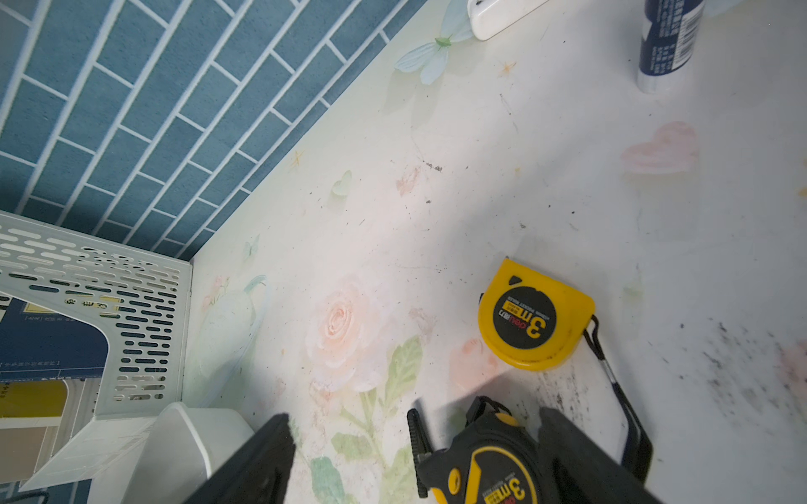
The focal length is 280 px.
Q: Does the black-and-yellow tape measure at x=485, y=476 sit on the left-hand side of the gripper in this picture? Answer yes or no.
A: no
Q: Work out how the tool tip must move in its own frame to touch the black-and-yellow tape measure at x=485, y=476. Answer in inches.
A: right by 1.6 inches, down by 2.8 inches, forward by 0.9 inches
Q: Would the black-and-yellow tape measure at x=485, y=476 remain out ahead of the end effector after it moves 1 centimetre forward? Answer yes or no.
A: yes
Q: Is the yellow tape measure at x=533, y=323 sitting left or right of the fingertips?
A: right
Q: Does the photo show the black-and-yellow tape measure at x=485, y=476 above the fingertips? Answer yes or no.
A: no
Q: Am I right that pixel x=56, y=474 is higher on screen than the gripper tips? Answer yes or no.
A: no
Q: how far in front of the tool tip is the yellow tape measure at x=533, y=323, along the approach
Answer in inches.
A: around 2.7 inches
